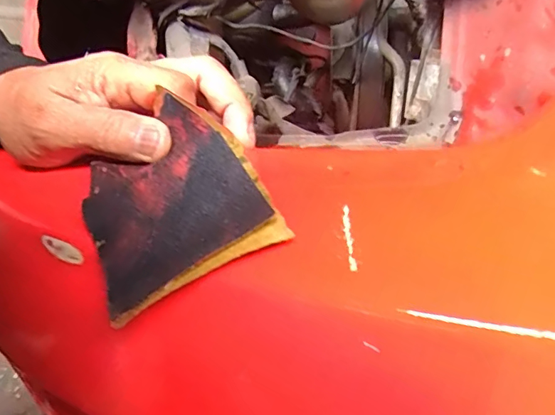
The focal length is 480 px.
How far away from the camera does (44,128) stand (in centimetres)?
23.3

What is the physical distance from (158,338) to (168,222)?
0.045 meters

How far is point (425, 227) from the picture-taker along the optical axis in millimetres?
198

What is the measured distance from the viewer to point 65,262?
0.209m

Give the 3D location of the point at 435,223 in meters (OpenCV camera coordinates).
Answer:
(0.065, 0.007, 0.197)

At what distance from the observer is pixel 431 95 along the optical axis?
32.5 cm

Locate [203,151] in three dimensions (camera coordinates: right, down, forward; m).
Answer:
(-0.030, -0.023, 0.196)

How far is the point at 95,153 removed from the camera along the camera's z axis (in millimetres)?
241

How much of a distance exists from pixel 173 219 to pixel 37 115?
0.101 m

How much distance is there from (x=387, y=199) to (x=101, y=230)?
0.392 feet

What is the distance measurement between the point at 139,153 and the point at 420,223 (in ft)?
0.440

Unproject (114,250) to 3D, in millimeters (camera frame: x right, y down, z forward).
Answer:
(-65, 17, 193)

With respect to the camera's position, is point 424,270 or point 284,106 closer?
point 424,270

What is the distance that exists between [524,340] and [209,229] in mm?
111

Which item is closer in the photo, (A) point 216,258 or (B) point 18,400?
(A) point 216,258

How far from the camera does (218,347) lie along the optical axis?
0.175 m

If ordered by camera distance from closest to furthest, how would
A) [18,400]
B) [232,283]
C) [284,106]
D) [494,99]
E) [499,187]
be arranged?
[232,283] → [499,187] → [494,99] → [284,106] → [18,400]

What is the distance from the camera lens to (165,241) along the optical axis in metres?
0.187

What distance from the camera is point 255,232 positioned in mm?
169

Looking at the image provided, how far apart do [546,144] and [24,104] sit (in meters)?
0.236

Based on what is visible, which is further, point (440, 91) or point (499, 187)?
point (440, 91)

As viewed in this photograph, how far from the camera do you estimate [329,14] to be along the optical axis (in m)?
0.408

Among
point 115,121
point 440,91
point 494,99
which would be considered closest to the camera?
point 115,121
